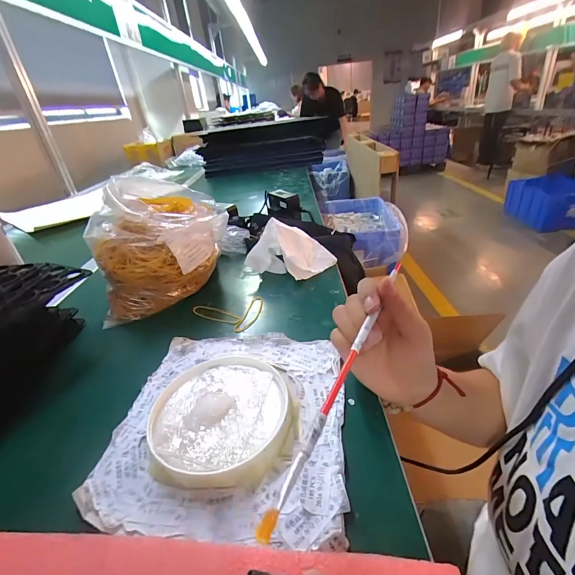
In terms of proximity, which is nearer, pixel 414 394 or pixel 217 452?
pixel 217 452

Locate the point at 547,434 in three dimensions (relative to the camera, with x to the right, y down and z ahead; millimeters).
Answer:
(199, 113, 242)

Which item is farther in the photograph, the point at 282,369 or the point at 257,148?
the point at 257,148

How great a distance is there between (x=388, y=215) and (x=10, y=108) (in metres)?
2.278

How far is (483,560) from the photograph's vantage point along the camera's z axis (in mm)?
341

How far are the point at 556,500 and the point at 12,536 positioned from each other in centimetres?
35.5

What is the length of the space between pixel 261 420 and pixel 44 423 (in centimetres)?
24.5

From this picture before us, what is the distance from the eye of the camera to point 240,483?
0.759 ft

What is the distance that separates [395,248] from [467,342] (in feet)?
2.011

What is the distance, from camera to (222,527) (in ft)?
0.688

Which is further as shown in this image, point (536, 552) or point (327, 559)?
point (536, 552)

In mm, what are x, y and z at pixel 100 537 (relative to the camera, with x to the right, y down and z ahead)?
(-122, 163, 206)

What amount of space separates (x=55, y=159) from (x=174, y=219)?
1162mm

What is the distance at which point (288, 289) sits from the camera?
1.534 ft

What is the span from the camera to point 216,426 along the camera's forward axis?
26.3cm

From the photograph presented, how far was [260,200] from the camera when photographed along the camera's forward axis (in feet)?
3.108

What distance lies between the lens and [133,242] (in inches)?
15.39

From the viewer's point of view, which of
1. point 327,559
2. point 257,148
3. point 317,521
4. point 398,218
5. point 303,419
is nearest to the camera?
point 327,559

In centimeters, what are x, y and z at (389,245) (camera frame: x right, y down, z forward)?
(44.1, -18.4, 137.3)

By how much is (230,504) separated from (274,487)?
0.105 feet

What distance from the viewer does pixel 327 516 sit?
0.207 m

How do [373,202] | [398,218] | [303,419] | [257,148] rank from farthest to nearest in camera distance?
[373,202] → [398,218] → [257,148] → [303,419]

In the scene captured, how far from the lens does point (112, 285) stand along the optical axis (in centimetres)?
43.1
